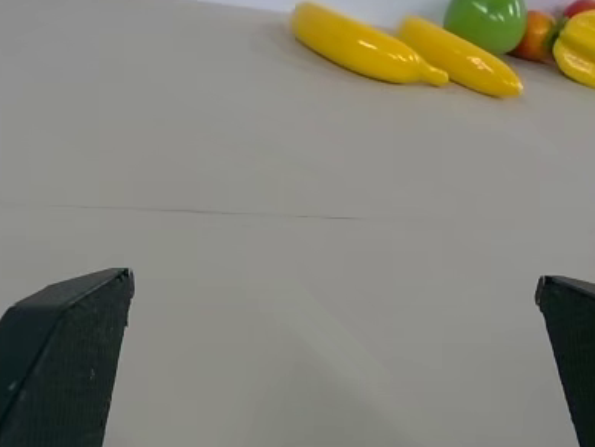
**Along the viewing direction, how far away is pixel (104,340)?**
88 millimeters.

**How much is the distance from pixel (11,423) to pixel (536,66)?**
681 millimeters.

**depth of pixel (11,423)**
59 millimeters.

**What's the z-distance of pixel (94,339) from the camera?**
83 millimeters.

**Please determine how far apart pixel (432,19) and pixel (84,279) are.**
632 millimeters.

**Compute the depth of pixel (432,19) in camera coordinates.**
656 millimeters.

**Judging from the image, how far is pixel (94,339) from pixel (104,340)?**
5 millimeters.

**Can you tell how far pixel (84,279) is from the camera?**
94 millimeters.

